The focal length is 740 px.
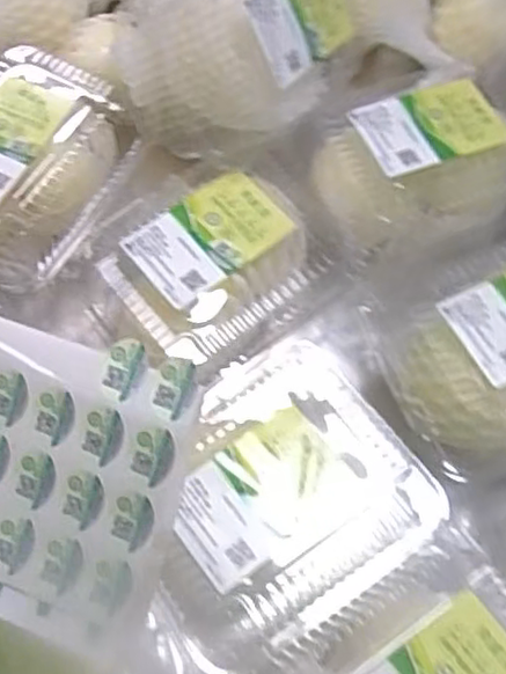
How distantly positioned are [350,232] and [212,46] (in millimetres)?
164

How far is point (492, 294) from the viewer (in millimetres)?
487

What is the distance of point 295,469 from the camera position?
0.43 metres

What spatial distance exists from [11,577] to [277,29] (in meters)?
0.35

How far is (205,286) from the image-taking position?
46.6 cm

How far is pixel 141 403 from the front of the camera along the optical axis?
11.00 inches

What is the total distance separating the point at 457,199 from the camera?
550mm

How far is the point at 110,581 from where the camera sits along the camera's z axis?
0.28 metres

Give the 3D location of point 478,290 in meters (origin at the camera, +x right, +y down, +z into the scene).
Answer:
(0.136, -0.030, 0.489)

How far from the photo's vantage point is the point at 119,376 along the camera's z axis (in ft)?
0.93

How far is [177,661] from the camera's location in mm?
413

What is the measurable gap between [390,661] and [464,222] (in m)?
0.30

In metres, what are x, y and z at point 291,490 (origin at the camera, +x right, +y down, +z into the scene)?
(0.019, 0.086, 0.430)

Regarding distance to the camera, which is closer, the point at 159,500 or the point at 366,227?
the point at 159,500

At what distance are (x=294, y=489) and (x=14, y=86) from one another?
33.2cm

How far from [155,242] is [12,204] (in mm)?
98

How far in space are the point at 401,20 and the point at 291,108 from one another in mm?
191

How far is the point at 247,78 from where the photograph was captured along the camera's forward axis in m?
0.46

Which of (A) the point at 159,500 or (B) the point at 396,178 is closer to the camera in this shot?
(A) the point at 159,500

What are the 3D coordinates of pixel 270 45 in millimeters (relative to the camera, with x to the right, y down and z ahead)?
(9, -181, 462)
